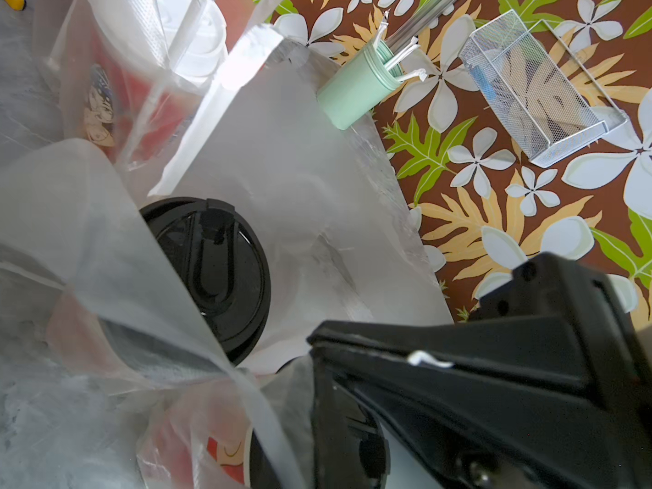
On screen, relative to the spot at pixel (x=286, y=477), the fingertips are higher.
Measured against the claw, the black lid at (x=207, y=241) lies left.
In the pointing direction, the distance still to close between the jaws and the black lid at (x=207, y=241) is 7.4 centimeters.
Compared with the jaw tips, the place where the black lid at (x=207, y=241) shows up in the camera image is higher.
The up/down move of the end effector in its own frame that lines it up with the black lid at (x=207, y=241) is 0.3 centimeters up.
